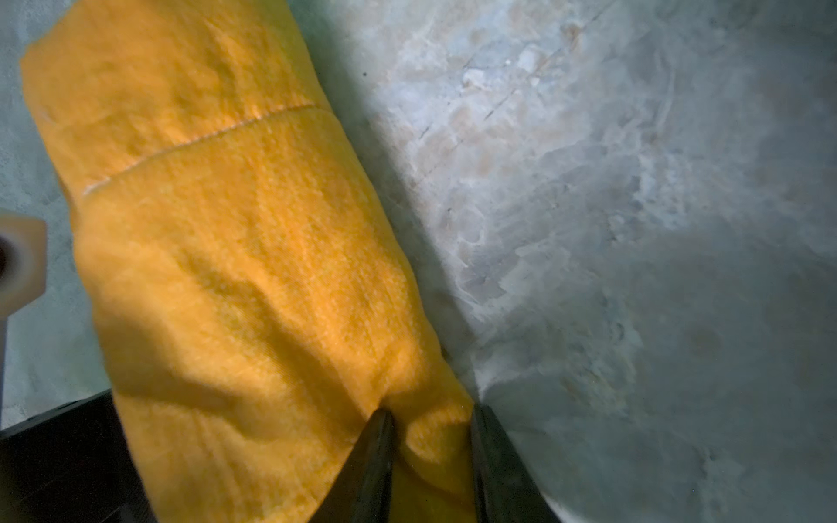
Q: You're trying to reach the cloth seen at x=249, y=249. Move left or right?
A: For the cloth seen at x=249, y=249, it's left.
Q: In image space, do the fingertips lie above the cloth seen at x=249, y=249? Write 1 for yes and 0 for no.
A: 0.
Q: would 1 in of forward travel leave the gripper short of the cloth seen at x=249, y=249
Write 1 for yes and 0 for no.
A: 0
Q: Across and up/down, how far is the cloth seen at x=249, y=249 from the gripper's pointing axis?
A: It's 2.0 in to the left and 2.0 in up.
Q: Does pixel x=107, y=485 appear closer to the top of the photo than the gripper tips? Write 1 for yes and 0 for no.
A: 0.
